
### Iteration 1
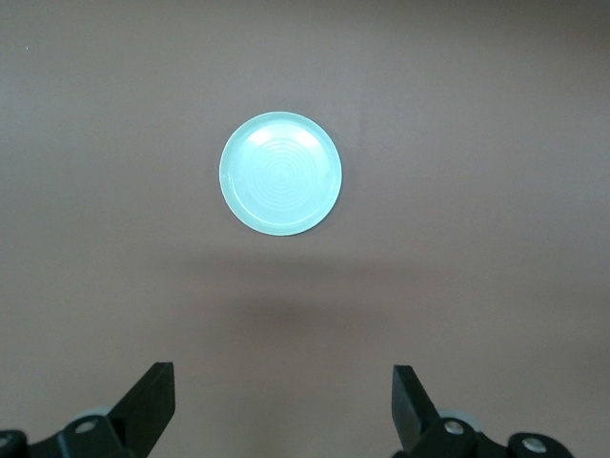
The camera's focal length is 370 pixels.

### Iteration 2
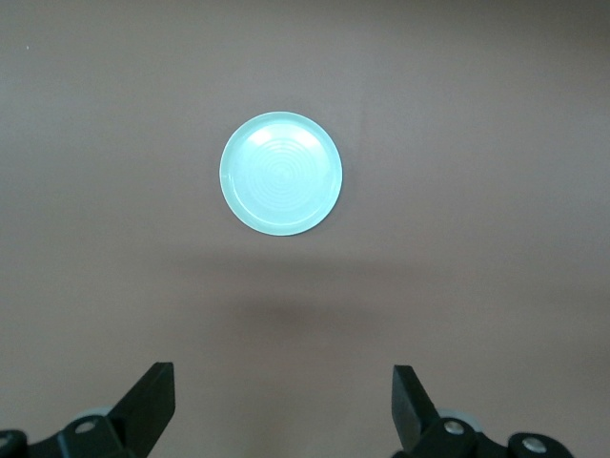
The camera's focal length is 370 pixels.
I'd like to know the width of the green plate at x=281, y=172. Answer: about 7.4 in
